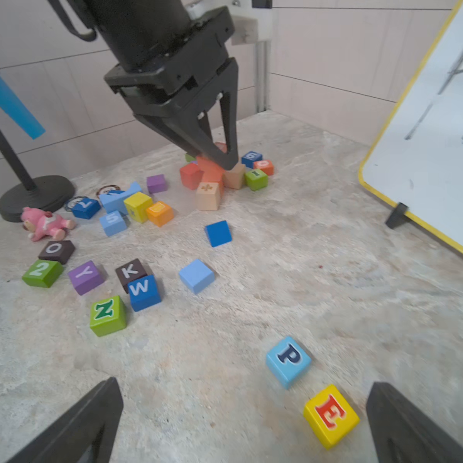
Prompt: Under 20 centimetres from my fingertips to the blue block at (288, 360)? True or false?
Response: True.

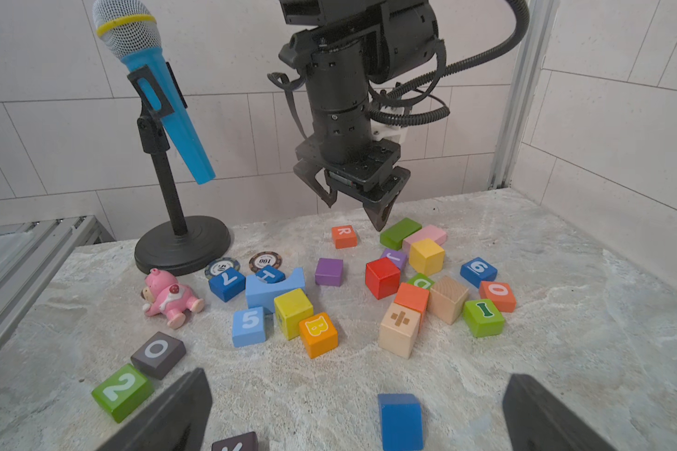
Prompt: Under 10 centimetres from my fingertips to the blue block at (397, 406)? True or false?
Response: False.

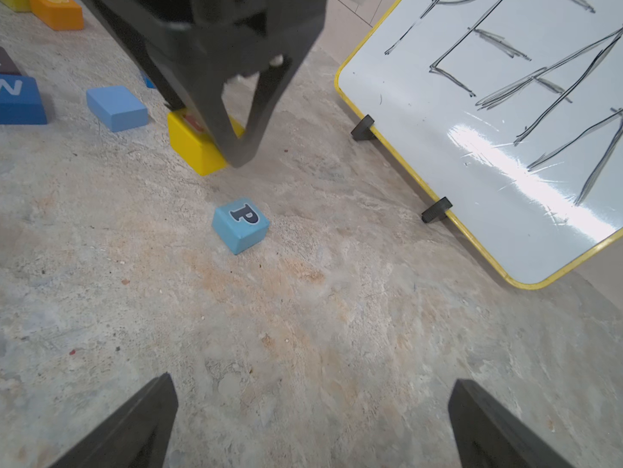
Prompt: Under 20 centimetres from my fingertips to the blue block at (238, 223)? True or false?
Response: True.

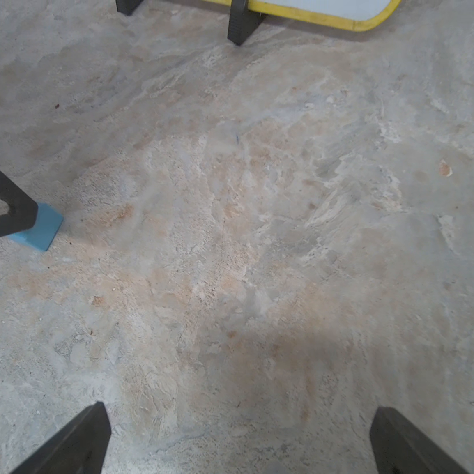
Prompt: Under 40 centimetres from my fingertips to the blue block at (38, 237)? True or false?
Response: True.

